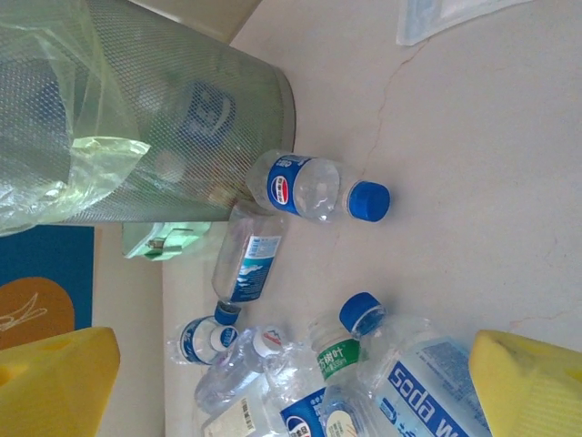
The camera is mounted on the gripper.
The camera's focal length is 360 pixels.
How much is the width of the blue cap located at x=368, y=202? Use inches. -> 1.2
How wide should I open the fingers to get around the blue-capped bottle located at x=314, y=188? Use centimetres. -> 5.4
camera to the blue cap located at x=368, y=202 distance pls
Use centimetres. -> 26.8
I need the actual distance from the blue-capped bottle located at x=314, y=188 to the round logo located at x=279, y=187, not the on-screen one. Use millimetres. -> 44
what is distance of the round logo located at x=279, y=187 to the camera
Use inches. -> 12.9
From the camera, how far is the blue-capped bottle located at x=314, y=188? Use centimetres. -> 29.5
